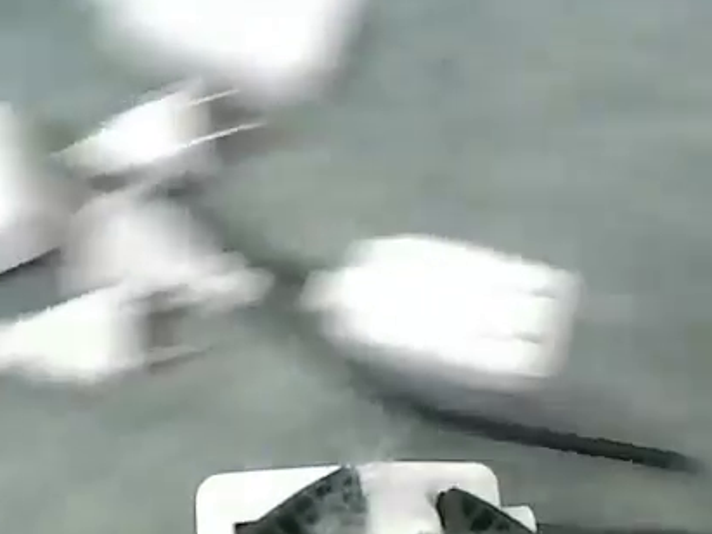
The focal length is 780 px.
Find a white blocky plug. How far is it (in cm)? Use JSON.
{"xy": [470, 316], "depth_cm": 18.9}
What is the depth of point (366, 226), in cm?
21.4
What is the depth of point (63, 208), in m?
0.20
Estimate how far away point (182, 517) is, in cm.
19.2
